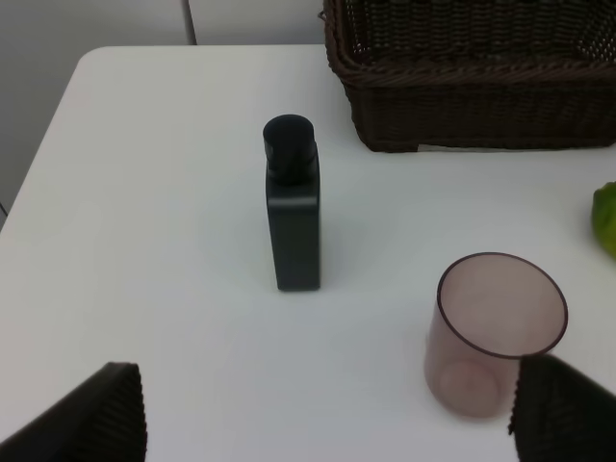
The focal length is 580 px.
How far to go forward till I'm level with the green fruit located at x=600, y=225? A rough figure will do. 307 mm
how much up/down does the arm need to go, in the tool frame, to face the dark brown basket located at x=512, y=74 straight on
A rough figure will do. 13 mm up
How far is the dark brown basket located at x=512, y=74 beyond where the jaws currently end, along the gripper axis? A rough figure will do. 351 mm
